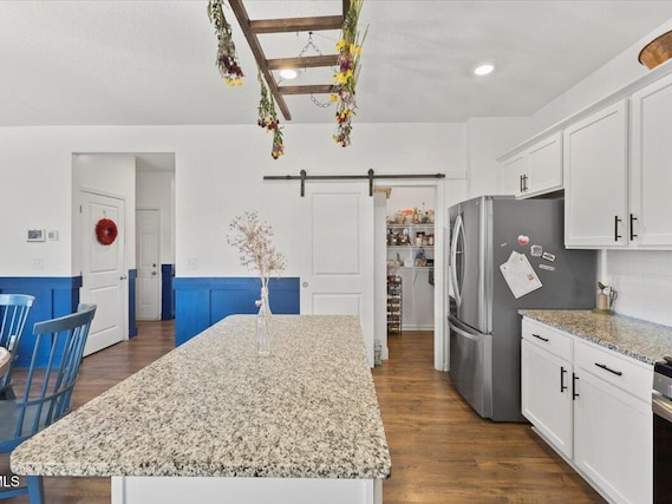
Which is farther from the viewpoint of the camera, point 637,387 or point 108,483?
point 108,483

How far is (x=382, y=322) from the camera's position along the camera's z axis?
4116 millimetres

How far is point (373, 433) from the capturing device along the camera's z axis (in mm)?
829

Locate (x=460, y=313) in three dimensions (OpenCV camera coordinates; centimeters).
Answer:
(107, 53, 310)

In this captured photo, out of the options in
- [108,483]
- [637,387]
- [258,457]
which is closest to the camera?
[258,457]

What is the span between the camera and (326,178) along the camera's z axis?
3.83m

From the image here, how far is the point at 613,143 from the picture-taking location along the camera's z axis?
6.69ft

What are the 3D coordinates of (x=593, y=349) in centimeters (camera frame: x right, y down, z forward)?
(132, 50, 184)

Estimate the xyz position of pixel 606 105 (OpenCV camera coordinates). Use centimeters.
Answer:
(158, -86, 210)

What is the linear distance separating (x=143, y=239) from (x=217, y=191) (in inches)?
119

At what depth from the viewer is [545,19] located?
81.8 inches

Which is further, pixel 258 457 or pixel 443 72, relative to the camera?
pixel 443 72

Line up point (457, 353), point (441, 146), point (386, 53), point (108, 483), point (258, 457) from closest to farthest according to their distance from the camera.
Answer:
point (258, 457), point (108, 483), point (386, 53), point (457, 353), point (441, 146)

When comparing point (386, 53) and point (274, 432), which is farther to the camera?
point (386, 53)

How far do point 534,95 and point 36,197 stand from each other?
509 centimetres

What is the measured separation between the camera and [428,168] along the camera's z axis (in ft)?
12.5

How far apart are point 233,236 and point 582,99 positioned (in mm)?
3383

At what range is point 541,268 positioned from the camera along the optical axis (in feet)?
8.58

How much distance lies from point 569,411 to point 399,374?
1.81 meters

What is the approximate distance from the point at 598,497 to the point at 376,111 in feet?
10.7

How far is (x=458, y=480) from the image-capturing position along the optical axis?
203cm

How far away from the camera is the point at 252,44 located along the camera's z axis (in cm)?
139

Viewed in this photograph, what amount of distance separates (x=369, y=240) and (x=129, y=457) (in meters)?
3.24
